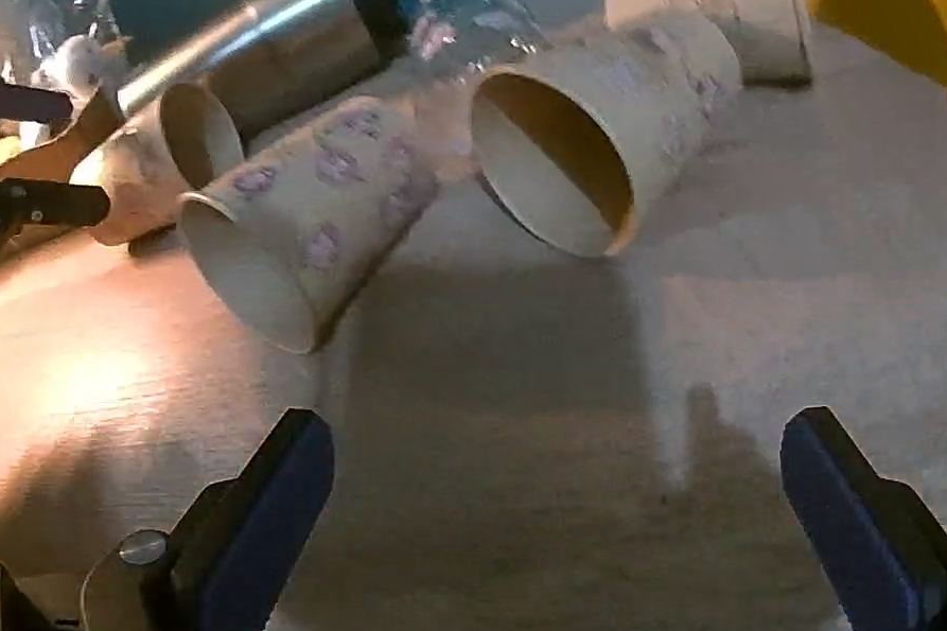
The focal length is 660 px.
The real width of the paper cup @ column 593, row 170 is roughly 5.7 centimeters.
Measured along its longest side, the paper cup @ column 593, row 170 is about 9.2 centimeters.
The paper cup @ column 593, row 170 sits 23.9 centimeters from the camera.
